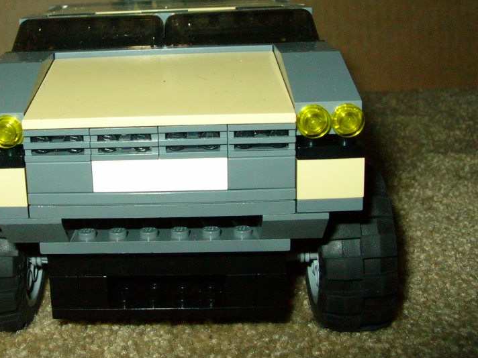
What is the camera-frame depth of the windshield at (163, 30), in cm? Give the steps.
Edge pixels: (15, 36), (315, 25)
True size parallel to the image plane ≈ 9.5 cm
Size in pixels = √((315 − 15)² + (36 − 25)²) = 300 px
Focal length ≈ 710 px
Distance from the camera = focal length × true size / size in pixels = 710 × 9.5 / 300 = 22.5 cm
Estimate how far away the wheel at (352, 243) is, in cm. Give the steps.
Edge pixels: (368, 168), (379, 328)
True size parallel to the image plane ≈ 5.1 cm
Size in pixels = √((379 − 368)² + (328 − 168)²) = 160 px
Distance from the camera = focal length × true size / size in pixels = 710 × 5.1 / 160 = 22.6 cm
